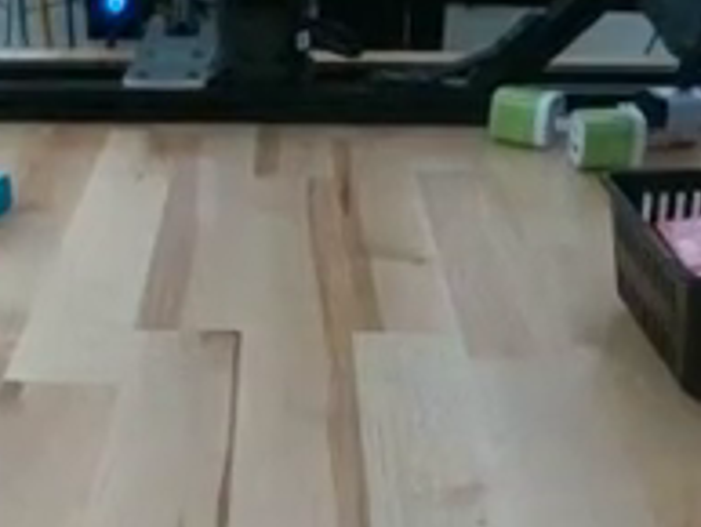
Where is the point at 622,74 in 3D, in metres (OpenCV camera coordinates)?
(0.166, -0.114, 0.768)

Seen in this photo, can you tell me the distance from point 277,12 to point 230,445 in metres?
0.38

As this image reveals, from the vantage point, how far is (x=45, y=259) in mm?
507

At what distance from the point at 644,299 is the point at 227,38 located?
33.3cm

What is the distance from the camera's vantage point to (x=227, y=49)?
0.70m

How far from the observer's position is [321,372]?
0.43 metres

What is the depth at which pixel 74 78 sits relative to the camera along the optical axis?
728mm

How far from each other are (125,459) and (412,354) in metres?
0.13

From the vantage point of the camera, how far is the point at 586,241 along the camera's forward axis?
561 mm

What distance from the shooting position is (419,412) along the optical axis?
15.96 inches

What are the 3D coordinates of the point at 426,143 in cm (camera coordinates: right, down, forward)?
(4.1, -6.5, 68.3)

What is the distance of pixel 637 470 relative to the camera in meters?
0.38

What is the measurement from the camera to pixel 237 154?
648 millimetres

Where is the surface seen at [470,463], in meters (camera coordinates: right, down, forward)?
(0.038, 0.065, 0.378)

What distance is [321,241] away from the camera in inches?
21.36
